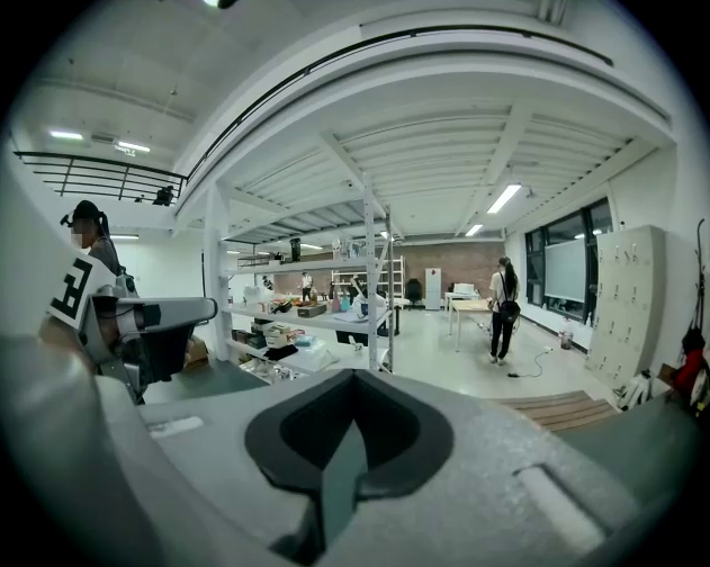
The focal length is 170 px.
estimated depth of the surface at column 487, row 192:
247 centimeters
lens-to-surface at column 321, row 169 distance:
217 centimeters
line length the surface at column 340, row 338 to the surface at column 321, row 169:
246 centimeters
spatial distance the surface at column 412, row 159 to the surface at column 427, row 351:
303 centimeters
point-to-point distance the surface at column 487, row 192–the surface at column 223, row 243:
434 centimeters
farthest of the surface at column 278, row 332 and the surface at column 340, row 338:
The surface at column 340, row 338
farthest of the surface at column 427, row 351 and the surface at column 412, row 159:
The surface at column 427, row 351
the surface at column 223, row 243 observed depth:
183 centimeters
